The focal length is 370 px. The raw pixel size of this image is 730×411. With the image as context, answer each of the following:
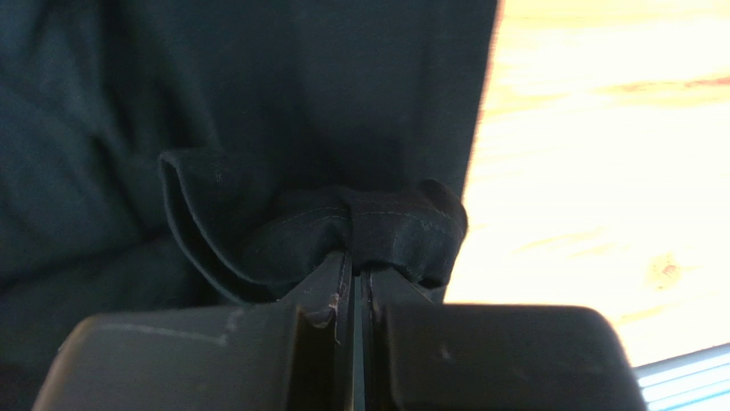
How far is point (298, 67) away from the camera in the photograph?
0.507 ft

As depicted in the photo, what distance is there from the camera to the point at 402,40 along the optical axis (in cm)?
15.8

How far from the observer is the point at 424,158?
0.185 meters

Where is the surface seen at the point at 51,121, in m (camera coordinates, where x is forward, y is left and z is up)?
(0.143, 0.122, 0.032)

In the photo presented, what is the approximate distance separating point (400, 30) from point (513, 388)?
0.155 m

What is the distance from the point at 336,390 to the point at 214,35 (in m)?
0.135

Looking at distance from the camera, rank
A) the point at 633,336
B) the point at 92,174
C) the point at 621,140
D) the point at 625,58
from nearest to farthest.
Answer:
1. the point at 92,174
2. the point at 625,58
3. the point at 621,140
4. the point at 633,336

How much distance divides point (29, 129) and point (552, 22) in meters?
0.228

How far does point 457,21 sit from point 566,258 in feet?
0.569

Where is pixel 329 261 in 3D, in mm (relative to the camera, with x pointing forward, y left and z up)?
(116, 10, -18)

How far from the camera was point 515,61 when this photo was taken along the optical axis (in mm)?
176

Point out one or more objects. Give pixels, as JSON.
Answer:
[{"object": "black hem", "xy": [385, 227]}]

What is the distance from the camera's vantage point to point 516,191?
0.211 meters

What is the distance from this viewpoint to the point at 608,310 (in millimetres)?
282

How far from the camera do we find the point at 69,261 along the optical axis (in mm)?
168

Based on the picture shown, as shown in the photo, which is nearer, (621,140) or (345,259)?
(345,259)

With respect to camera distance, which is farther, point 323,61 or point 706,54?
point 706,54

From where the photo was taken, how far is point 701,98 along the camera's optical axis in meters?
0.209
